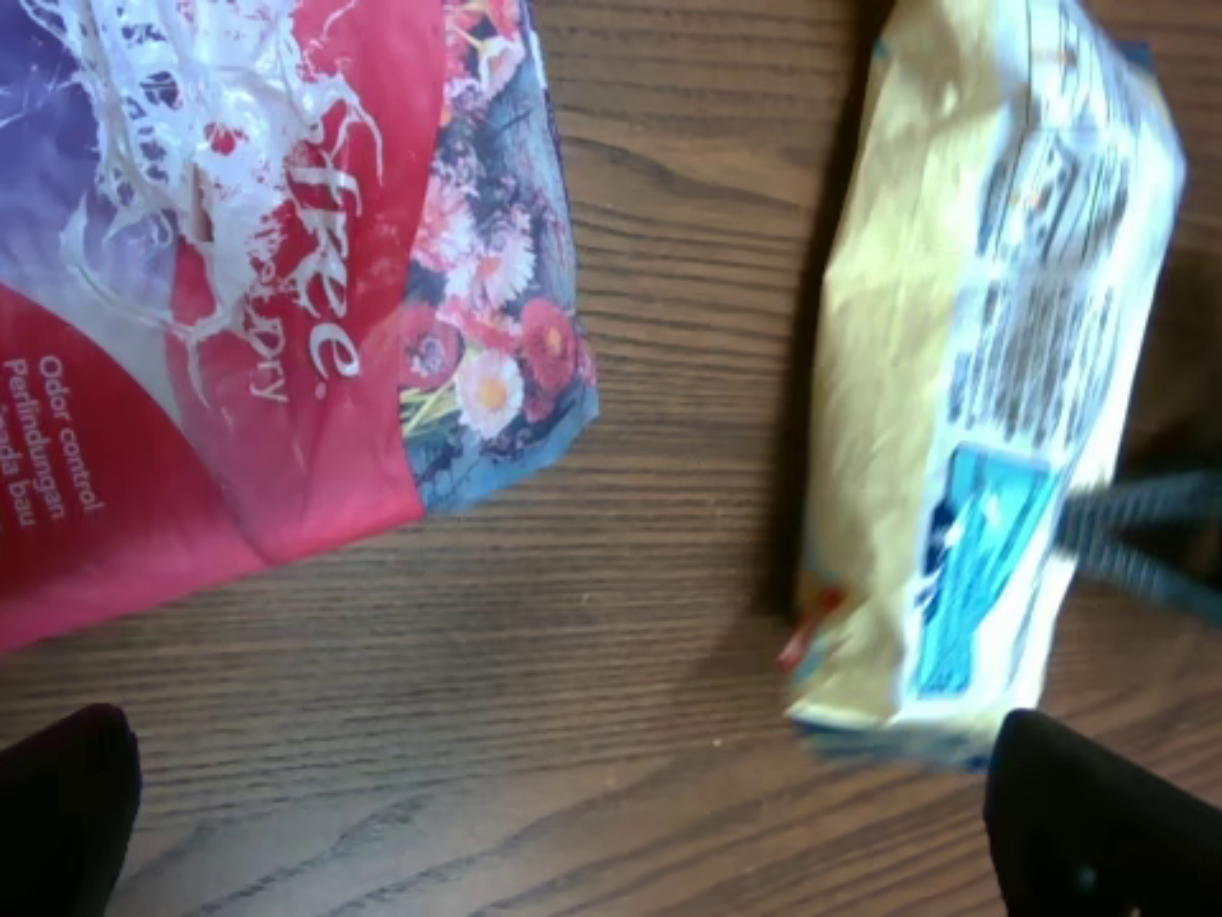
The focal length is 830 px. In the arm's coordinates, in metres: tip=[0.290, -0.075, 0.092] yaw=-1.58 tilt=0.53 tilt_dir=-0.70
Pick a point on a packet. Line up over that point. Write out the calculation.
Packet: at (1014, 194)
Going straight down, the gripper lands at: (387, 579)
Offset right in the picture ≈ 0.152 m
Offset up in the picture ≈ 0.094 m
Picture right, in the arm's axes = (cos(yaw), sin(yaw)) = (cos(-1.58), sin(-1.58)) = (-0.009, -1.000)
Picture up, in the arm's axes = (-sin(yaw), cos(yaw)) = (1.000, -0.009)
Move = offset right × picture right + offset up × picture up = 0.152 × (-0.009, -1.000) + 0.094 × (1.000, -0.009) = (0.093, -0.153) m
Goal = tip + move = (0.290, -0.075) + (0.093, -0.153) = (0.383, -0.228) m
Distance to move = √(0.093² + (-0.153)²) = 0.179 m
Lined up to begin with (within 0.02 m)? 0.179 ≥ 0.02, so no
